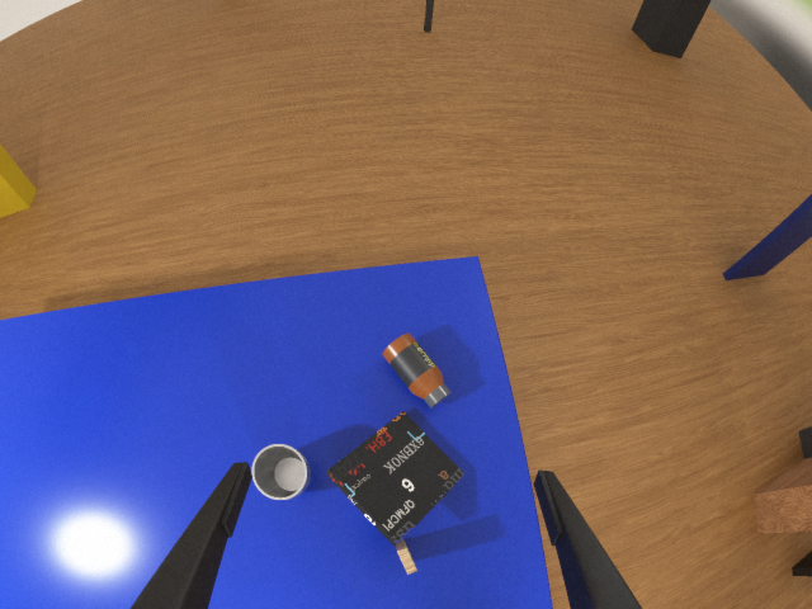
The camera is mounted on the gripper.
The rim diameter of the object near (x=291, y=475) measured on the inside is 5.4 centimeters.
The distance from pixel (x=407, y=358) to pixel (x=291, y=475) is 19.4 centimeters.
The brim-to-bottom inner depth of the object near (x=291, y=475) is 5.8 centimeters.
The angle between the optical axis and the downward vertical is 26°.
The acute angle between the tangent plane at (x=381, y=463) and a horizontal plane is 25°.
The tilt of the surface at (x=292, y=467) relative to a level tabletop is 0°.
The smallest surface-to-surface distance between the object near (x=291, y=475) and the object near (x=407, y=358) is 14.3 centimeters.
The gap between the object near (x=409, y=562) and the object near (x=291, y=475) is 11.3 centimeters.
